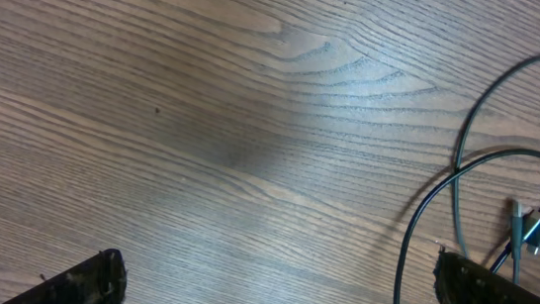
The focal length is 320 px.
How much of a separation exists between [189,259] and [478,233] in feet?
0.867

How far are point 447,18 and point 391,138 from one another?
9.9cm

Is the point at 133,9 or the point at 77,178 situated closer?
the point at 133,9

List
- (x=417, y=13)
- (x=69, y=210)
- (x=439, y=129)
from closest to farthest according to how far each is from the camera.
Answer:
(x=417, y=13) < (x=439, y=129) < (x=69, y=210)

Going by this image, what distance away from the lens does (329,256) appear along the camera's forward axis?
0.291 metres

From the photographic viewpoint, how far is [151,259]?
0.292 metres

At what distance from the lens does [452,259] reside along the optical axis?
8.5cm

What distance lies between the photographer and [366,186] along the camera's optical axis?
0.895 feet

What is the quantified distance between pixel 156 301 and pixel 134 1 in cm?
25.9

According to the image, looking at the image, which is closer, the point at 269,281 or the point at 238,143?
the point at 238,143

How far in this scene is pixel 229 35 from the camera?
242 millimetres

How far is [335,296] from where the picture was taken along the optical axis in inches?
11.90

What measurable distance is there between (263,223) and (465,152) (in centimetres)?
18.3

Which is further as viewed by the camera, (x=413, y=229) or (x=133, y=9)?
(x=413, y=229)

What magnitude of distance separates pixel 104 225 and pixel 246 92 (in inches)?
6.67

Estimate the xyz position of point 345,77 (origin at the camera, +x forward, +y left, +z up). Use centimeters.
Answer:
(24.9, -5.9, 5.8)

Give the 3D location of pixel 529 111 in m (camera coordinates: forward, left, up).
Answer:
(0.254, -0.215, 0.034)

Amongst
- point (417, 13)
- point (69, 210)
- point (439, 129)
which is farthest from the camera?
point (69, 210)

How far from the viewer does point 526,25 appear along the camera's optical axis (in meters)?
0.237

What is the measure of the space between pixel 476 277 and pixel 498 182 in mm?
248

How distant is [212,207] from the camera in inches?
10.97

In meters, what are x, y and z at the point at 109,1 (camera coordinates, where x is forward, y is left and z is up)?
(0.237, 0.116, 0.109)

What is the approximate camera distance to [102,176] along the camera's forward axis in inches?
10.69
